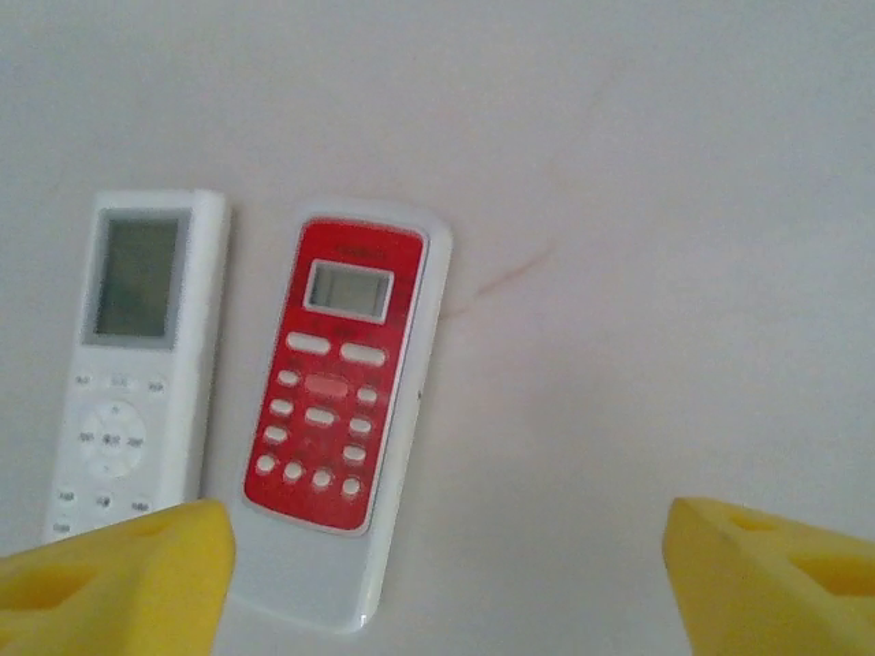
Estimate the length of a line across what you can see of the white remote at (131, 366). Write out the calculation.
Real size: about 5.4 cm
Endpoints: (71, 358), (213, 379)
Size in pixels = sqrt((213 - 71)^2 + (379 - 358)^2) = 144 px
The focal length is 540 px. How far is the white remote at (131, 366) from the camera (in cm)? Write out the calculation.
Depth = focal length * real size / size in pixels = 540 * 5.4 / 144 = 20.2 cm
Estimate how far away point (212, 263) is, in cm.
19.8
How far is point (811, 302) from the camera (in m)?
0.16
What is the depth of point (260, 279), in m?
0.20
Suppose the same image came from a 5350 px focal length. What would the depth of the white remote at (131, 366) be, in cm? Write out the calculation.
Depth = focal length * real size / size in pixels = 5350 * 5.4 / 144 = 200.6 cm
